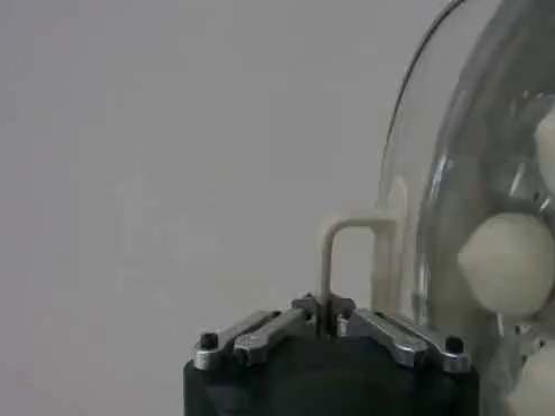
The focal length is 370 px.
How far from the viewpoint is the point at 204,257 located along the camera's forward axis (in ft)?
1.800

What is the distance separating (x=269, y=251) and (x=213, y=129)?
0.189m

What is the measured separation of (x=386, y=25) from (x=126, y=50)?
35.0 centimetres

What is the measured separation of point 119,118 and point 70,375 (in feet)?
1.292

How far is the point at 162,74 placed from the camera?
509mm

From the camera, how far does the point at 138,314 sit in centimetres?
56.4

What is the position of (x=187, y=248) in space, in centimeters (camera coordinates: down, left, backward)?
(5.8, 12.9, -54.8)

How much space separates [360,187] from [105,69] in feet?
1.243

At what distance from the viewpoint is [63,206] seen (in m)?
0.539

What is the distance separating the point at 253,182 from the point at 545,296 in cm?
37.8

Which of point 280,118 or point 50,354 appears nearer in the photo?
point 280,118

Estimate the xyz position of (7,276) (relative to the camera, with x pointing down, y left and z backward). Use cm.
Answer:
(9.9, 39.0, -56.5)

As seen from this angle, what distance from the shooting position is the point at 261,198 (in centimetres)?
53.4

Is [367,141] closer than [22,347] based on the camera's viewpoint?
Yes

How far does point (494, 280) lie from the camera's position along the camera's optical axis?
24.7cm

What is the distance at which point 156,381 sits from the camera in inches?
22.64

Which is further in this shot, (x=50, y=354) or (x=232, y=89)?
(x=50, y=354)

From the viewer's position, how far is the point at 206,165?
530mm

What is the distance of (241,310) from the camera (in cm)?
55.4

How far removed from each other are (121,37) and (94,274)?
32.8 cm

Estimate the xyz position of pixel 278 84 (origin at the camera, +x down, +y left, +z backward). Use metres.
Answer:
(-0.170, -0.002, -0.513)
